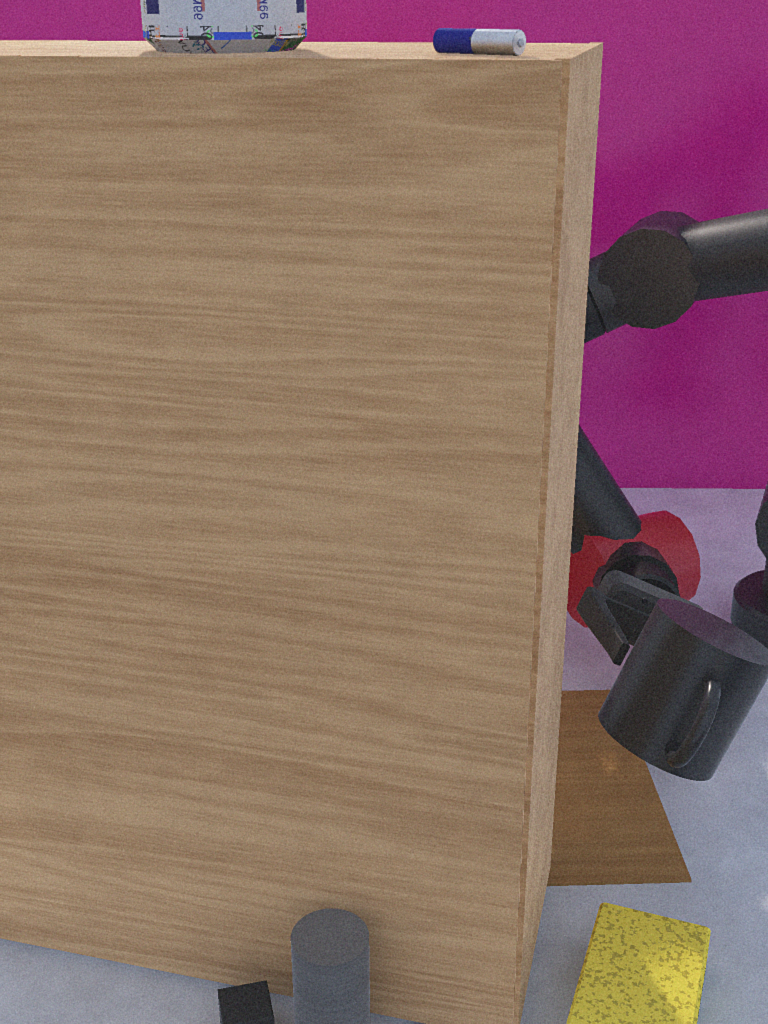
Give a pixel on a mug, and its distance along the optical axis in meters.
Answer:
(685, 690), 0.755 meters

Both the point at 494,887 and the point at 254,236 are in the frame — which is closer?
the point at 254,236

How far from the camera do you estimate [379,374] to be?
55.5 centimetres

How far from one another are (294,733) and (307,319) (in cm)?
23.3

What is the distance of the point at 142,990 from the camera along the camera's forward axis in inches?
29.14

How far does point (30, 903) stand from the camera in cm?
75.8

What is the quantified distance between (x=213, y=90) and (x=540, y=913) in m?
0.553

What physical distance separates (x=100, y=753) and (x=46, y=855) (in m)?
0.096

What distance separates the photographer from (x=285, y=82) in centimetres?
51.3

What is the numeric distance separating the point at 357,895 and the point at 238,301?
1.142 feet

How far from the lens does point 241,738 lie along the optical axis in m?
0.662

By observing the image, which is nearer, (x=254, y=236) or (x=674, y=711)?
(x=254, y=236)

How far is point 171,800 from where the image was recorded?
0.693 m

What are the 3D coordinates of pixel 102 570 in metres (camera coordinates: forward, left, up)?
(0.640, 0.151, -0.031)

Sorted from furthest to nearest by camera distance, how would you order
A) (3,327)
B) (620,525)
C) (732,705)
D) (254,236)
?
(620,525), (732,705), (3,327), (254,236)

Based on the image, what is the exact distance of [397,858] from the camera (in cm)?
66.7

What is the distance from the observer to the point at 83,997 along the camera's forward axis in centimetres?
73.5

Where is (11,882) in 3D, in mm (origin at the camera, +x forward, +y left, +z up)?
(754, 236, -235)
